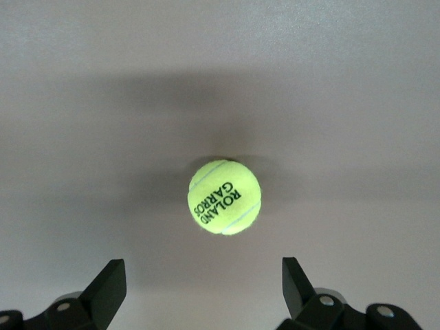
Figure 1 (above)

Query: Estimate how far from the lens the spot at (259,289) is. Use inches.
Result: About 13 inches
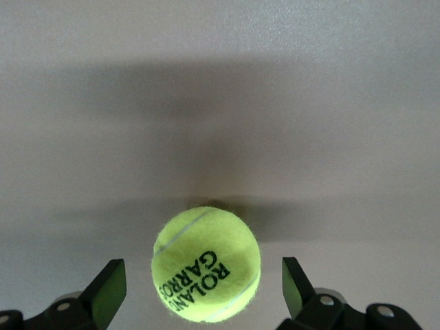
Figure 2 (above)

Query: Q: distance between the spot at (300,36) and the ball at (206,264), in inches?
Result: About 5 inches
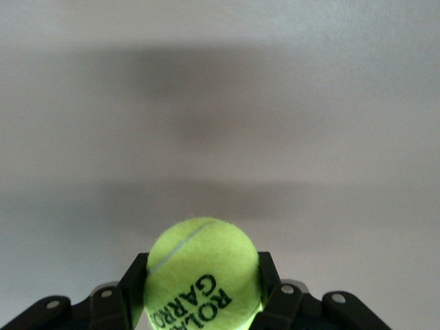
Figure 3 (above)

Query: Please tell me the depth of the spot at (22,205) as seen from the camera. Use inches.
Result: About 10 inches
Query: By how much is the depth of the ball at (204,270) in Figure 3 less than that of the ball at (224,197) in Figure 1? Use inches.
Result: 4 inches
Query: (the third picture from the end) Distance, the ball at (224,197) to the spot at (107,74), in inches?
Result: About 6 inches
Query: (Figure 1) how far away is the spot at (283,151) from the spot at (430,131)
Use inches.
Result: About 5 inches
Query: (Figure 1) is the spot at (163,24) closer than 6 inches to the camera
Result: No
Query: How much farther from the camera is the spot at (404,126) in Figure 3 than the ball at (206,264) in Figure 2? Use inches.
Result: 2 inches
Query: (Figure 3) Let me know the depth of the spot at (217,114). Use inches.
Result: About 8 inches
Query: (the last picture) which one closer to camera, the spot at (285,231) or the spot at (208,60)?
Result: The spot at (208,60)
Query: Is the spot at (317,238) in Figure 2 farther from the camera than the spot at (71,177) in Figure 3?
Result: No
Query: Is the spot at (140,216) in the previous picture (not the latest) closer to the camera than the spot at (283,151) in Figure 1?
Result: Yes
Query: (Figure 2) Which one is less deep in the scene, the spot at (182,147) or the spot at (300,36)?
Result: The spot at (300,36)
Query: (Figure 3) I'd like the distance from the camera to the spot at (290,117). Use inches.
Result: About 7 inches
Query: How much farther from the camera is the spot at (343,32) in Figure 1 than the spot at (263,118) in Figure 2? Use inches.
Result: 2 inches
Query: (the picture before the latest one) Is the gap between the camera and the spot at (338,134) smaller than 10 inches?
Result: Yes
